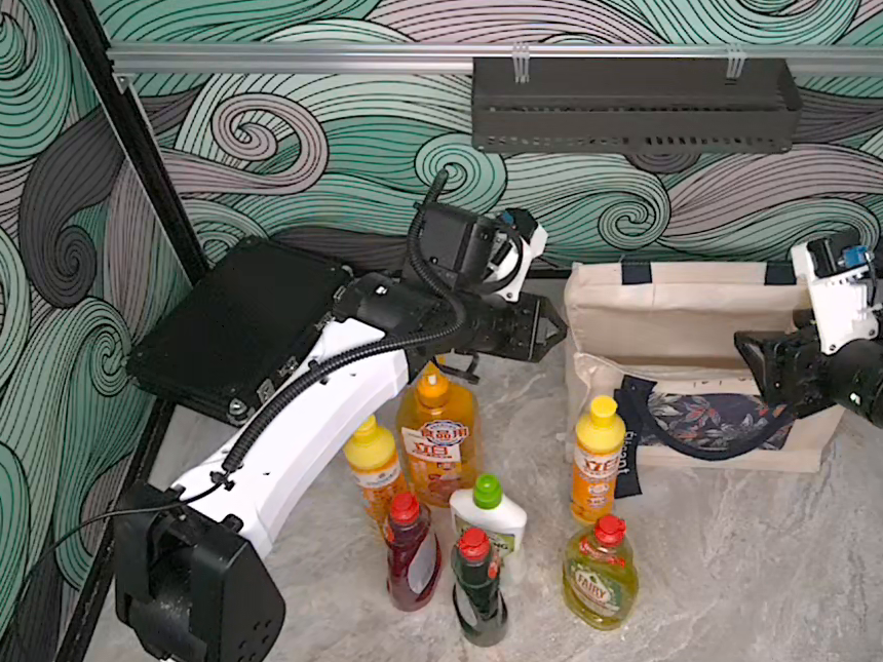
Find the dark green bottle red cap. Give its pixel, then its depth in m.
(483, 613), 0.773 m
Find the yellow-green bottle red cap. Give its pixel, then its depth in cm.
(603, 580), 79.1 cm
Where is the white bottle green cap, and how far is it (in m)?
(485, 506), 0.783 m
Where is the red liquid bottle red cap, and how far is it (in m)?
(414, 573), 0.803 m
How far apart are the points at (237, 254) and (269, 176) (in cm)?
15.2
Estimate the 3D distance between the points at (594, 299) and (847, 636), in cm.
49.1
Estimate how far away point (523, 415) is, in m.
1.064
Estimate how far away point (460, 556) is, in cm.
73.8
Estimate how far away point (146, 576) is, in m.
0.460
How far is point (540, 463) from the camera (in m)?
1.010
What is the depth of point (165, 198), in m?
1.124
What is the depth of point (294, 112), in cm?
105.5
